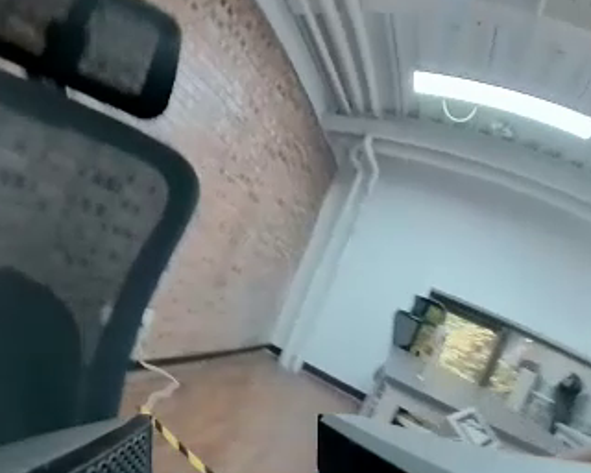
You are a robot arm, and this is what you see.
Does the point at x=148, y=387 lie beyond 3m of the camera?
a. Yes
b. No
b
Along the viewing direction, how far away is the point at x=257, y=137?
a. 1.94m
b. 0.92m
a
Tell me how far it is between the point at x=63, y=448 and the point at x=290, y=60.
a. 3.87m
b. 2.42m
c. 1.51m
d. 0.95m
b
